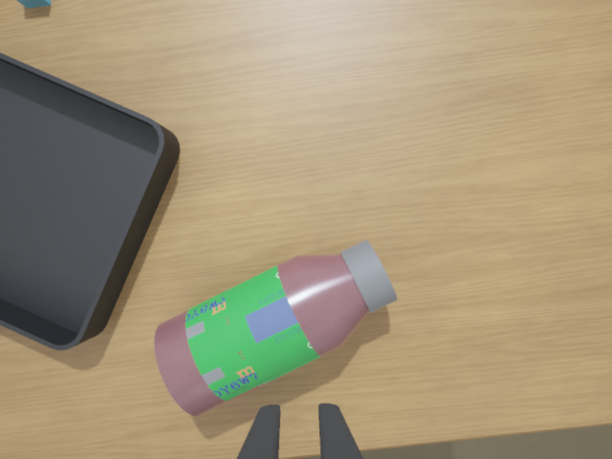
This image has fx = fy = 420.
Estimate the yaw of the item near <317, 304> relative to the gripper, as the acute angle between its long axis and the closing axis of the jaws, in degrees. 25°
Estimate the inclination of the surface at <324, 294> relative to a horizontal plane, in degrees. 28°
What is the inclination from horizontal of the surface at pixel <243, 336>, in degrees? 10°
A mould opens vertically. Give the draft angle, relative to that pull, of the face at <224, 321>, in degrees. 57°
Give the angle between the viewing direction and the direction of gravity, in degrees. 2°
